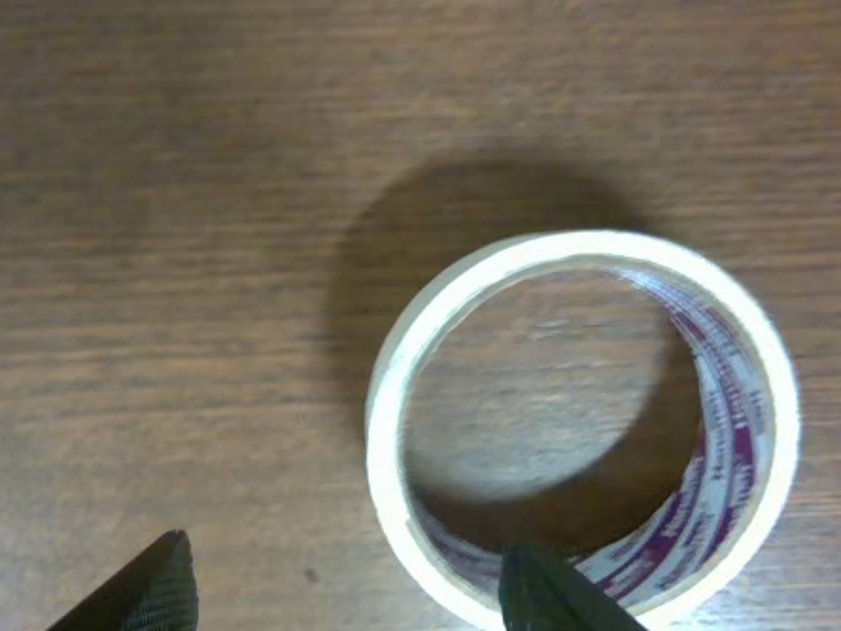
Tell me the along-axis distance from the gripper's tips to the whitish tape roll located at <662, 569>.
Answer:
3.6 centimetres
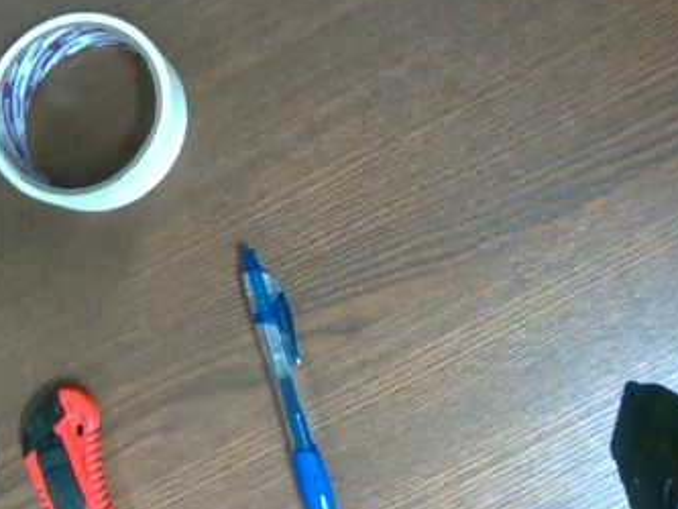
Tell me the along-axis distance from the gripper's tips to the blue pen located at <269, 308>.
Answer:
16.9 centimetres
